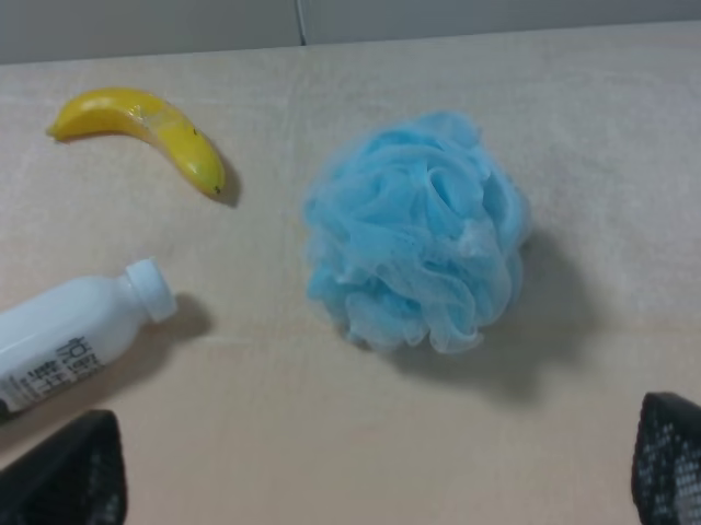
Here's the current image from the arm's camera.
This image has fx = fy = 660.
What's the distance to the surface at <267, 408> from the camera position? In centimetres, please.
36.8 centimetres

How far away does the surface at <383, 411> sit from the point where this was shot? In centimetres, please.
36.1 centimetres

What depth would a depth sensor at the camera report for the surface at <283, 243>? In centimetres, please.
43.9 centimetres

Report the depth value at the surface at <80, 339>. In centimetres, please.
36.1 centimetres

How long would a straight line from the surface at <383, 411> to the surface at <131, 92> be? In centimetres, please.
31.6 centimetres

